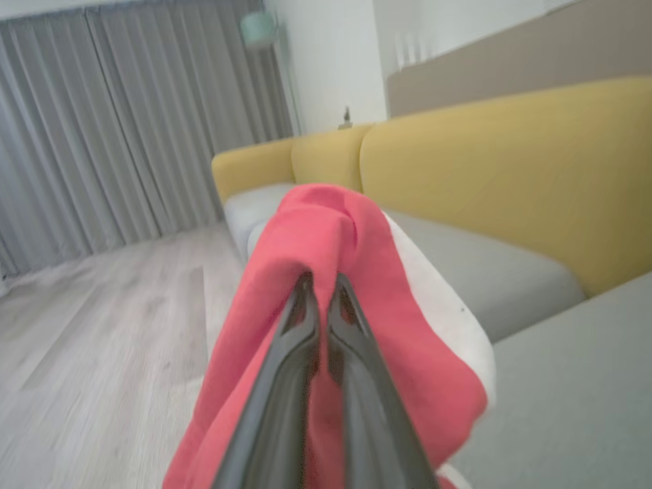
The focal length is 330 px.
What distance is the point at (22, 191) from the camera at? ~284 centimetres.
Find the depth of the point at (556, 441). ~29 centimetres.
Which of these is closer to the viewer: the point at (78, 350) or the point at (223, 225)? The point at (78, 350).
Distance of the point at (113, 241) from the lens? ~320 centimetres.
In this picture, how far from the camera is the point at (626, 402)? ~31 centimetres.
The point at (556, 441) and the point at (22, 191): distance? ~392 centimetres.
